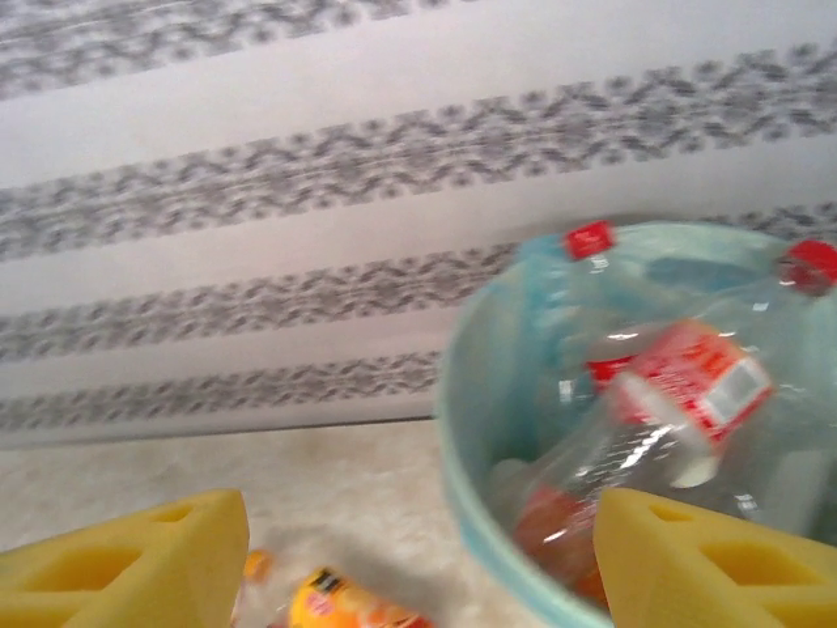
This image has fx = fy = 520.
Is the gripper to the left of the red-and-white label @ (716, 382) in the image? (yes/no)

Yes.

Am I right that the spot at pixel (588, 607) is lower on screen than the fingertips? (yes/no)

Yes.

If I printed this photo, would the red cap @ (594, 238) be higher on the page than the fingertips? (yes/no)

Yes.

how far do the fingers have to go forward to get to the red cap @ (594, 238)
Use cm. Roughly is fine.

Approximately 25 cm.

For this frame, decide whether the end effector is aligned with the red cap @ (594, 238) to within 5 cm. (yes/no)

No.

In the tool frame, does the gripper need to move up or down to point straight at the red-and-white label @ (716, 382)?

Down.

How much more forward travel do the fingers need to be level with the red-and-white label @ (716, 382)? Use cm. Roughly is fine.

Approximately 15 cm.

